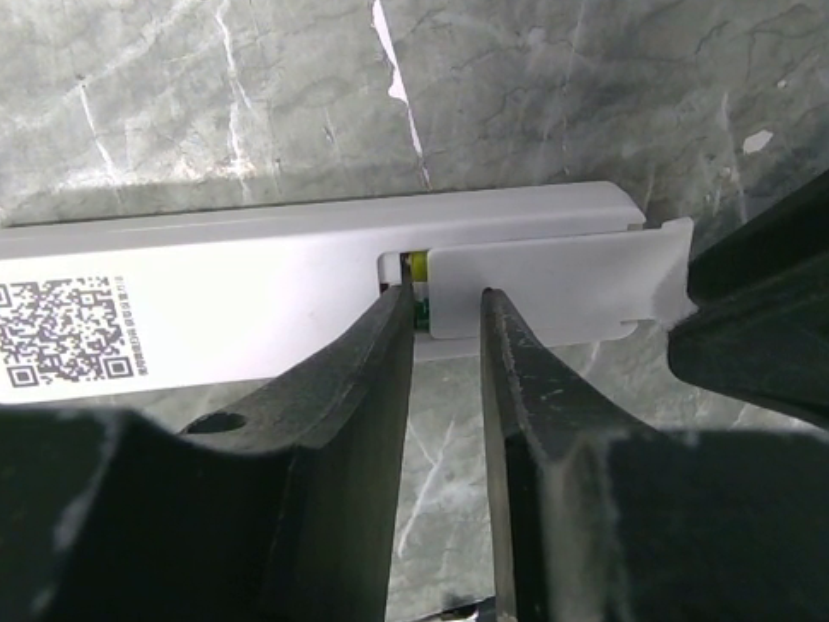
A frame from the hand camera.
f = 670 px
Q: Is the QR sticker less than 12 centimetres from the gripper's fingertips?
A. No
B. Yes
A: B. Yes
